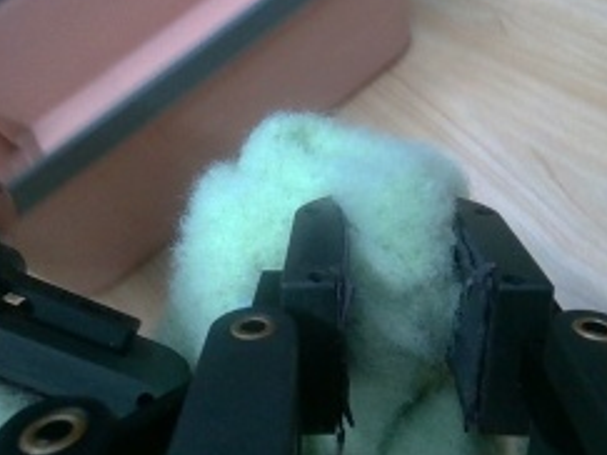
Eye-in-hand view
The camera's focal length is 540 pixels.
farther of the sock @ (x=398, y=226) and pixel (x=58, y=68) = pixel (x=58, y=68)
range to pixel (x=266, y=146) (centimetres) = 9.9
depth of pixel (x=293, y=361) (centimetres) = 6.4
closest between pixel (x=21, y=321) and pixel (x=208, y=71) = pixel (x=21, y=321)
